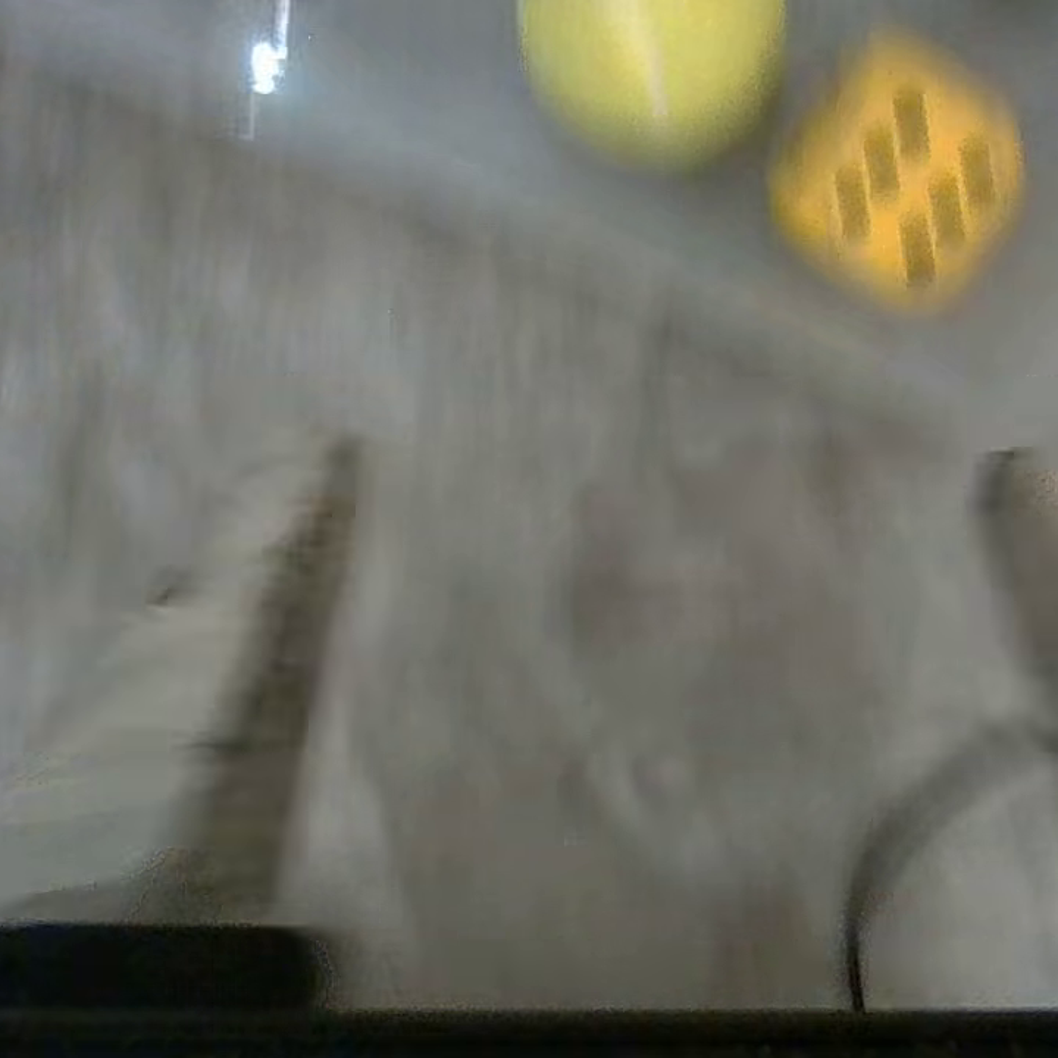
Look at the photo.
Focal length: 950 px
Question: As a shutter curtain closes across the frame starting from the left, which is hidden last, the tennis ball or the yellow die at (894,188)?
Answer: The yellow die.

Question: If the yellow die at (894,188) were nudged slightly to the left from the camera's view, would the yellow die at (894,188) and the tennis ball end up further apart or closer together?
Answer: Closer together.

